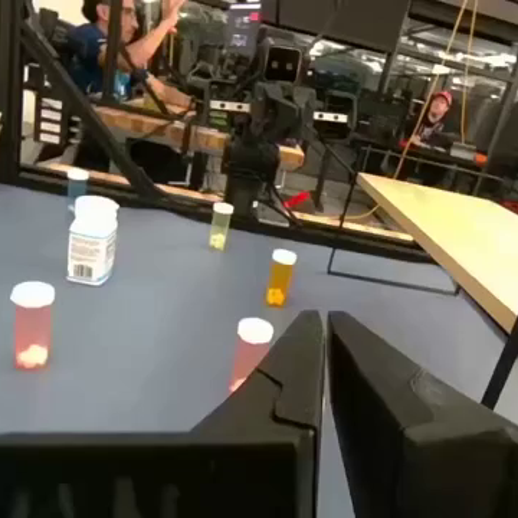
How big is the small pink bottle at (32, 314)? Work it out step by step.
Physical size ≈ 6.6 cm
Edges: (32, 282), (32, 369)
Size in pixels = 369 − 282 = 87 px
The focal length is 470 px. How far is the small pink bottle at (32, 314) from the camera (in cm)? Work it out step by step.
Depth = focal length × physical size ÷ size in pixels = 470 × 6.6 ÷ 87 = 35.7 cm
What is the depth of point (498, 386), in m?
0.26
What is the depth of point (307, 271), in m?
0.66
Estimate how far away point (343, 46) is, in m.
3.89
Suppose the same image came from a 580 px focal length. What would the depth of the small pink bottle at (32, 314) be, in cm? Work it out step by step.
Depth = focal length × physical size ÷ size in pixels = 580 × 6.6 ÷ 87 = 44.0 cm
